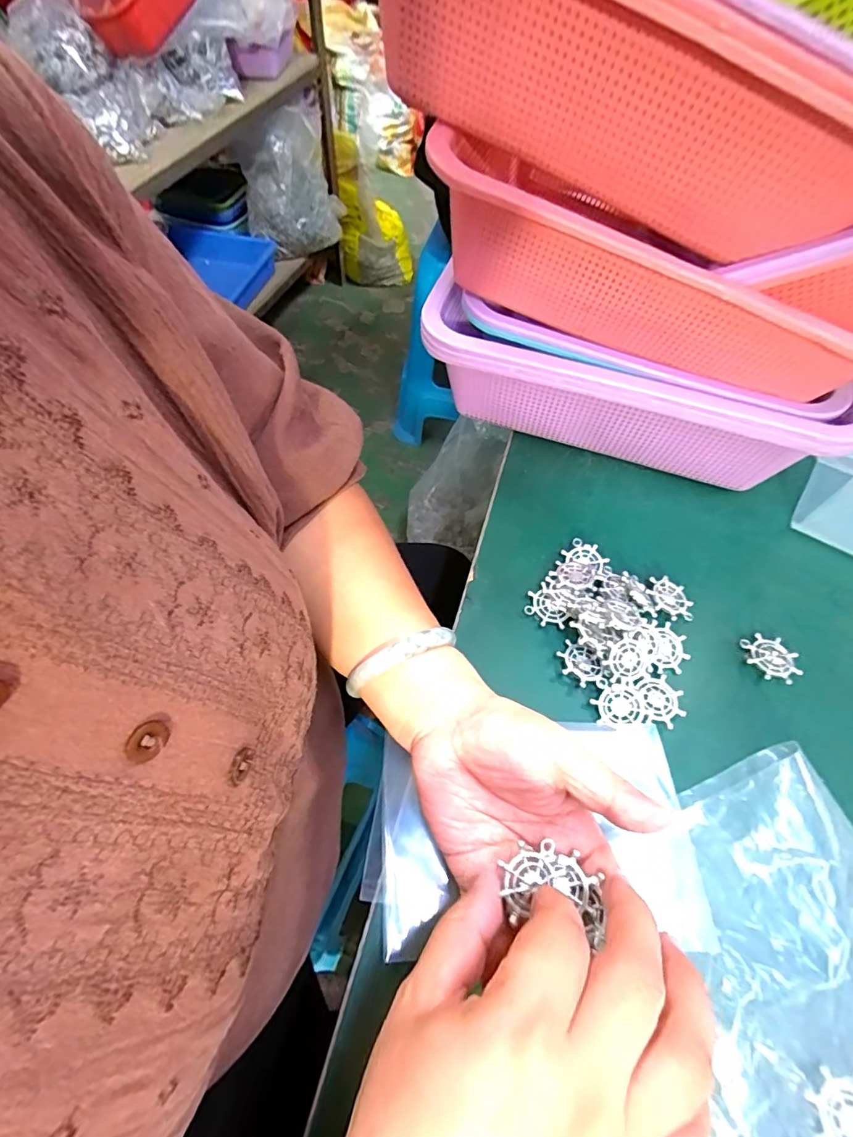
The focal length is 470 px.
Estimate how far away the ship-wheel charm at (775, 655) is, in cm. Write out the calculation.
Endpoints: (741, 638), (793, 682)
True span ≈ 4.3 cm
Span in the image = √((793 - 741)² + (682 - 638)²) = 68 px
Distance from the camera = focal length × true span / span in the image = 470 × 4.3 / 68 = 29.7 cm
